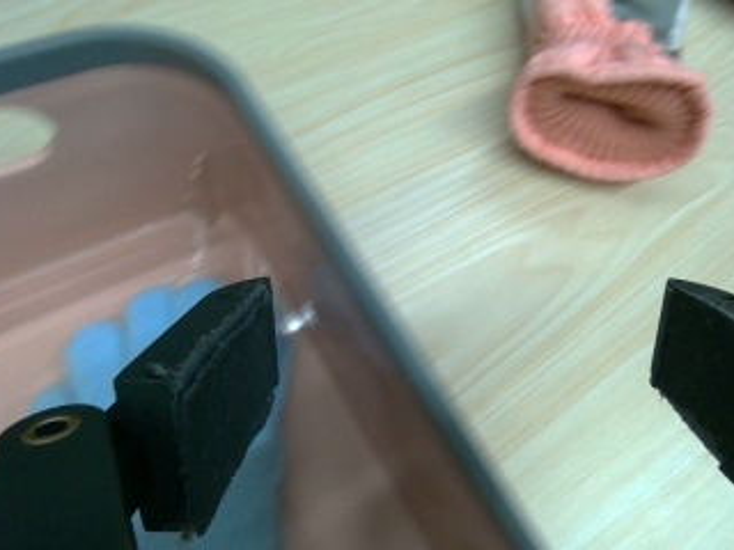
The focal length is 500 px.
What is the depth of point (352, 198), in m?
0.239
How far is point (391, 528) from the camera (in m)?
0.182
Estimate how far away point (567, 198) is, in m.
0.256
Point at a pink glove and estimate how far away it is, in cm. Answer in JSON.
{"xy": [608, 106], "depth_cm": 23.8}
